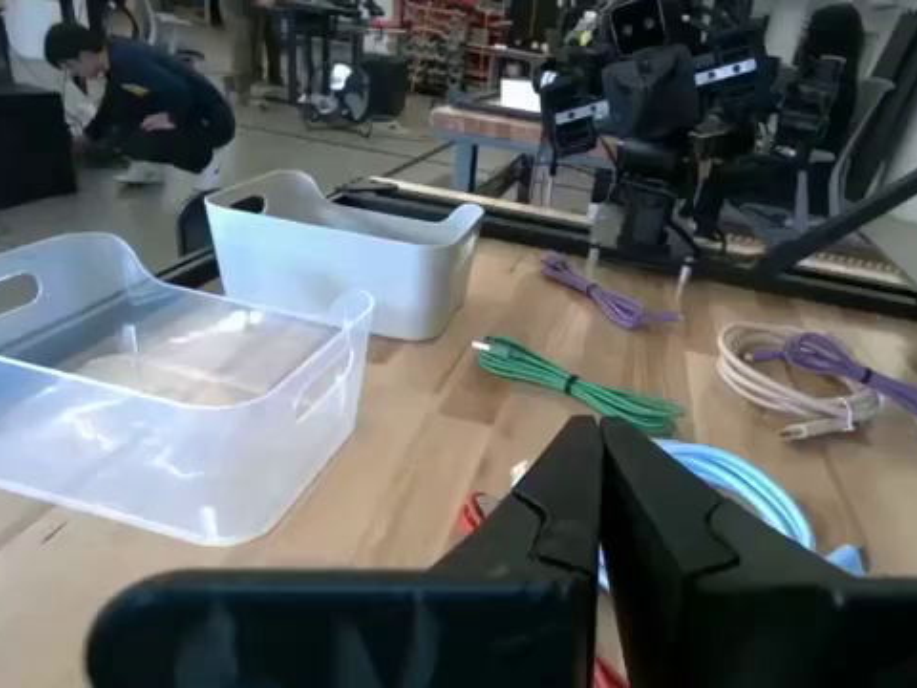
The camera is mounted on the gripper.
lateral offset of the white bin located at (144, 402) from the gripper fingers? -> 0.166 meters left
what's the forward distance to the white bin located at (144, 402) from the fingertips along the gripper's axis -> 0.119 meters
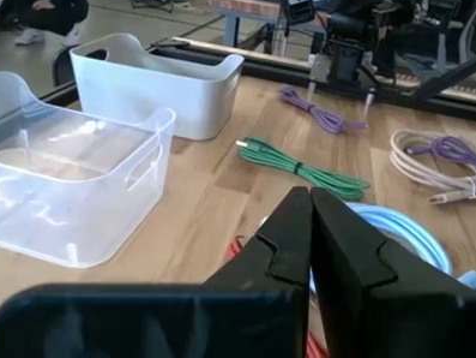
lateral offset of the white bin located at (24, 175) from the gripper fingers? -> 0.168 meters left
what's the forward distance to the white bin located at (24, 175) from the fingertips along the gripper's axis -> 0.123 meters
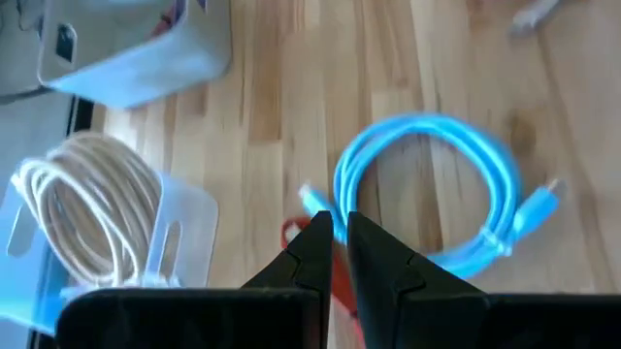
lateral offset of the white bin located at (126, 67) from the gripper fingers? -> 0.196 meters left
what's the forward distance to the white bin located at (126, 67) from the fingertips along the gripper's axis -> 0.230 meters
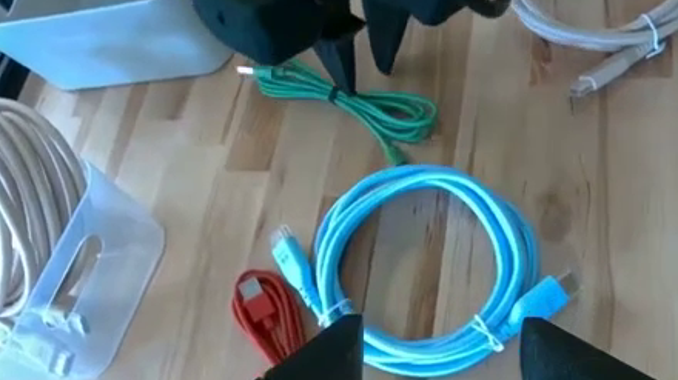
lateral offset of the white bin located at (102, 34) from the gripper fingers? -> 0.228 meters left
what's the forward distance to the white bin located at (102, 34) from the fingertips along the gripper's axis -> 0.299 meters
